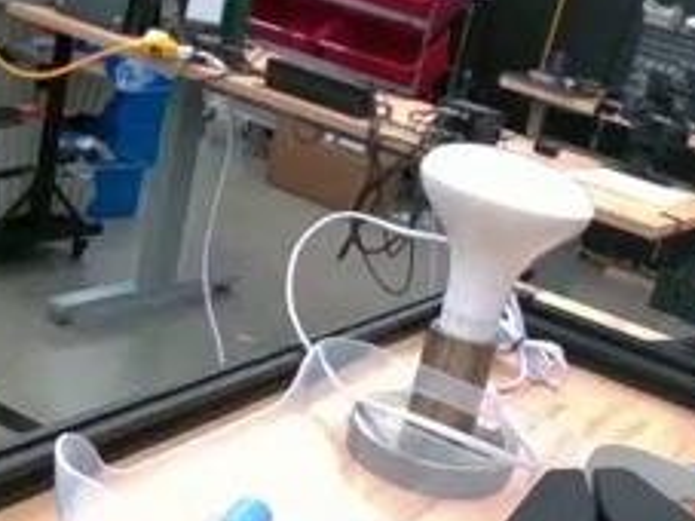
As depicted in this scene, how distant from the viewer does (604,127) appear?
11.966 ft

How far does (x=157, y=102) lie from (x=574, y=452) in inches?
123.69

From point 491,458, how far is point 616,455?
121mm

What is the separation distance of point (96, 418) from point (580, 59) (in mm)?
4247

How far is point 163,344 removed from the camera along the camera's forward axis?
2.90 meters

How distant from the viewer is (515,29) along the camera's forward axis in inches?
181.23

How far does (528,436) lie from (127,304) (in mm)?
2572

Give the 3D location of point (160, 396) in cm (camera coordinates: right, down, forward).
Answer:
(-9.6, 7.3, 54.1)

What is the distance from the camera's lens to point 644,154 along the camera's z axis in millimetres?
3464

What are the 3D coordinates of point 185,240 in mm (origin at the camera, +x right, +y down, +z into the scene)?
(-525, -59, 3471)

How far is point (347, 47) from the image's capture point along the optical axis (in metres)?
4.52

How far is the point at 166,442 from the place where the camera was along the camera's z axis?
0.52m

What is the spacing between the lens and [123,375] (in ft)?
8.66

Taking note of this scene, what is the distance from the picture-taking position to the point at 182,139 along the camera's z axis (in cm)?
303.3

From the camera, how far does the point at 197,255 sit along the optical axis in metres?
3.48

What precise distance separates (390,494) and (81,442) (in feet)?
0.66

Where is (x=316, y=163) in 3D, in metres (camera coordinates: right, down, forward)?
(-0.111, -0.409, 4.413)

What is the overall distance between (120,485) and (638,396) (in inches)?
16.89
